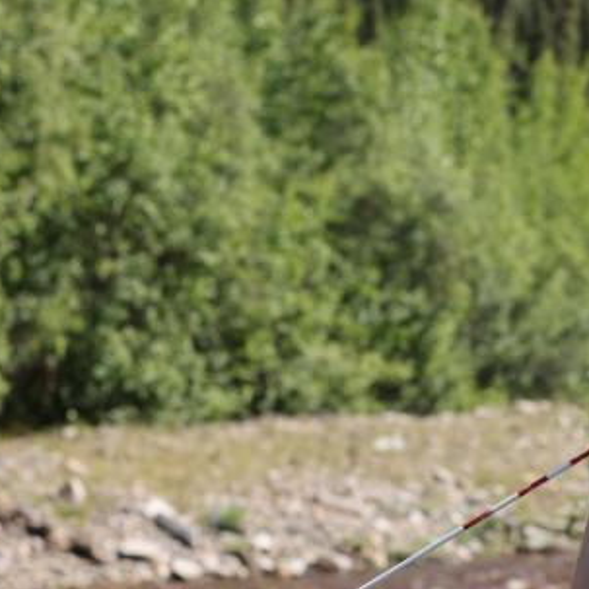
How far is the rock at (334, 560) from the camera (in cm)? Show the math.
Edges: (314, 562), (353, 561)
Actual size: about 39.5 cm
Size in the image = sqrt((353 - 314)^2 + (562 - 561)^2) = 39 px
Focal length: about 1940 px
Distance = focal length * actual size / size in the image = 1940 * 39.5 / 39 = 1964.9 cm
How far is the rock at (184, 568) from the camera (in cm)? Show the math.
Edges: (168, 569), (204, 569)
Actual size: about 34.0 cm
Size in the image = 204 - 168 = 36 px
Distance = focal length * actual size / size in the image = 1940 * 34.0 / 36 = 1832.2 cm
